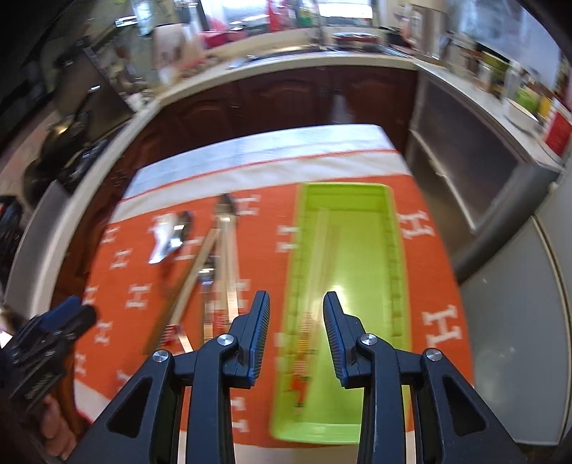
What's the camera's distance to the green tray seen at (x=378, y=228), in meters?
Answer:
0.290 m
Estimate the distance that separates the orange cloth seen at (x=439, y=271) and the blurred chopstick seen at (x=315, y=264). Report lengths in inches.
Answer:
6.6 in
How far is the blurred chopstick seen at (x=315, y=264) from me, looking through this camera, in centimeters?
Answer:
27.5 cm
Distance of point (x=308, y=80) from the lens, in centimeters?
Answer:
68.5 cm
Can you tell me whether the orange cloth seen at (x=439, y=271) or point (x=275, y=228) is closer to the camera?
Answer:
the orange cloth seen at (x=439, y=271)
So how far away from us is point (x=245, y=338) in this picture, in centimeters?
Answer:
8.2 cm
